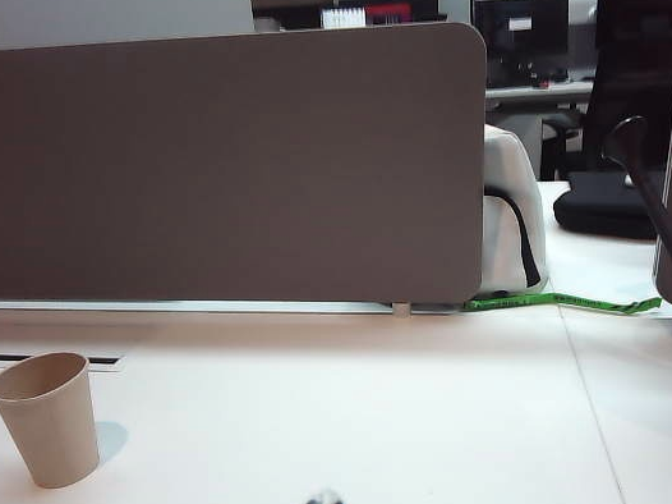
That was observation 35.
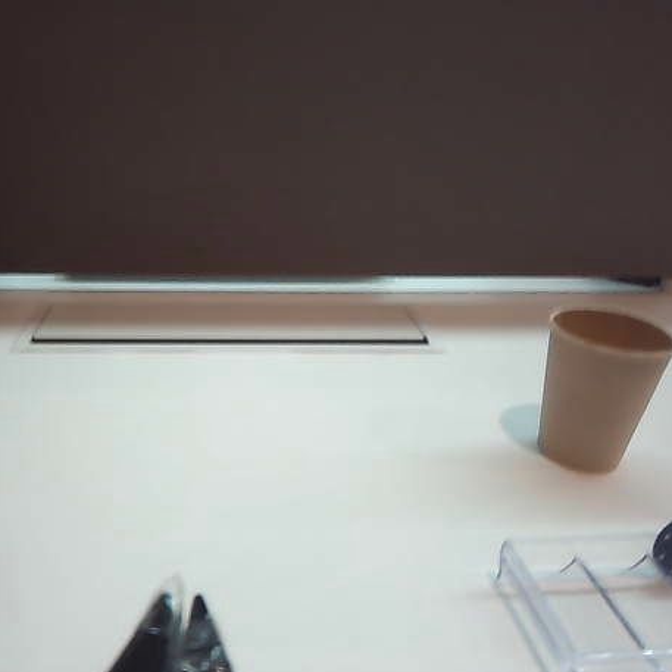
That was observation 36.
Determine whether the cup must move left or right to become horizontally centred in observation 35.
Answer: Right
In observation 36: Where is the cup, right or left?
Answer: Right
